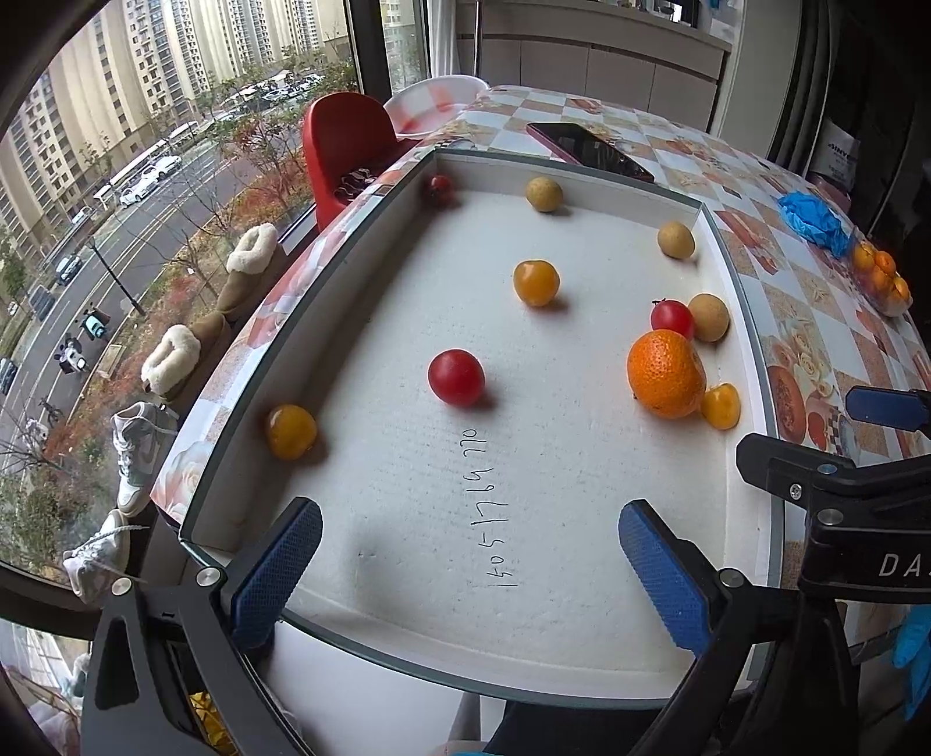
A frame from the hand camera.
What's the grasp width for the red fruit at <457, 376>?
Width-wise, the red fruit at <457, 376> comes in at 23 mm.
What distance is the phone at <574, 143> from the camera at?
The phone at <574, 143> has a depth from the camera of 304 mm.
From where the camera stands, is the shallow white tray at <402, 586> or the red fruit at <457, 376> closer?
In this photo, of the shallow white tray at <402, 586> and the red fruit at <457, 376>, the one closer to the camera is the shallow white tray.
